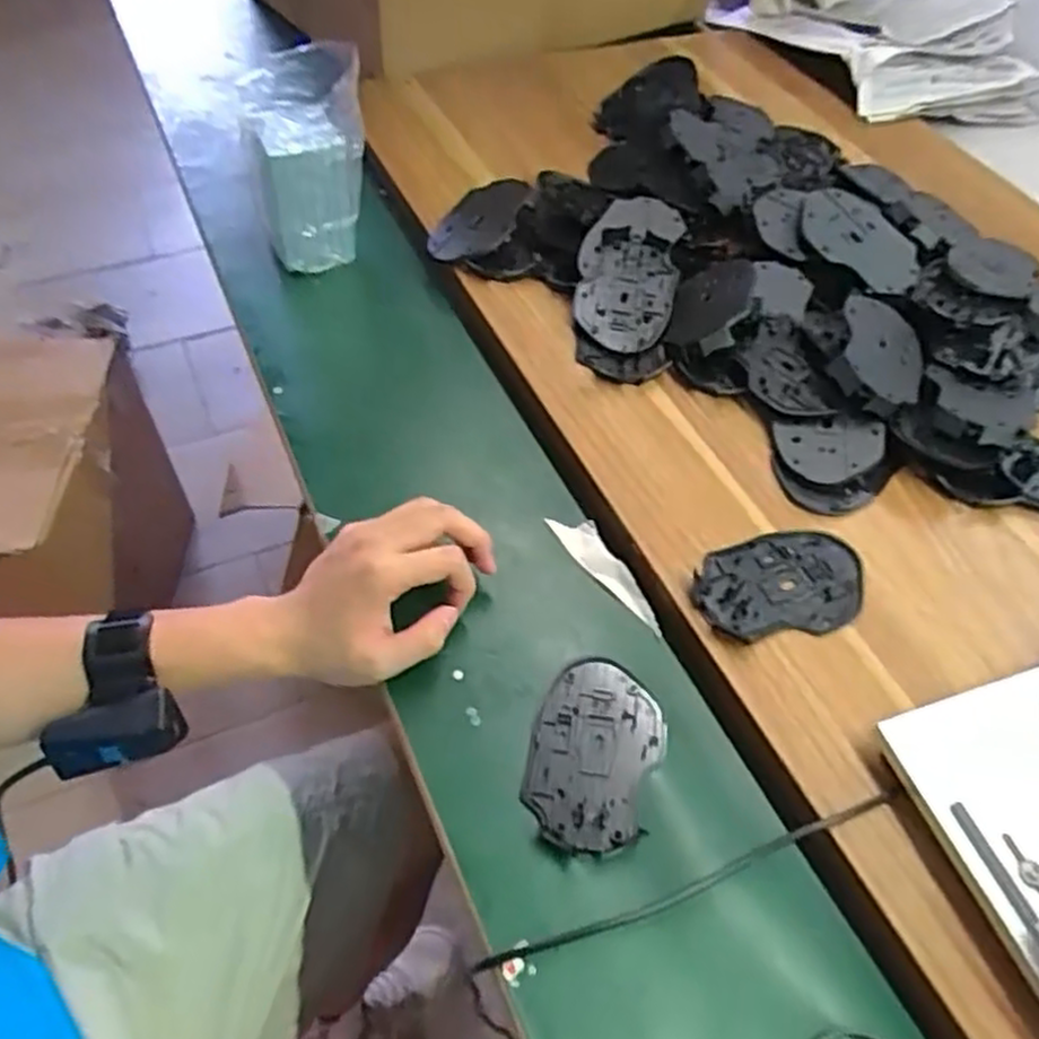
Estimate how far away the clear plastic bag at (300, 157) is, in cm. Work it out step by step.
Endpoints: (299, 45), (315, 274)
Real size ≈ 18.8 cm
Apparent size = √((315 − 299)² + (274 − 45)²) = 230 px
Focal length ≈ 820 px
Depth = focal length × real size / apparent size = 820 × 18.8 / 230 = 67.0 cm
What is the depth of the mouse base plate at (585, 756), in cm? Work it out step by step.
Endpoints: (593, 657), (593, 855)
Real size ≈ 11.4 cm
Apparent size = 855 − 657 = 198 px
Depth = focal length × real size / apparent size = 820 × 11.4 / 198 = 47.2 cm
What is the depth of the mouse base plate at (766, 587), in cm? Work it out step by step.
Endpoints: (689, 596), (863, 576)
Real size ≈ 11.1 cm
Apparent size = √((863 − 689)² + (596 − 576)²) = 175 px
Depth = focal length × real size / apparent size = 820 × 11.1 / 175 = 52.0 cm
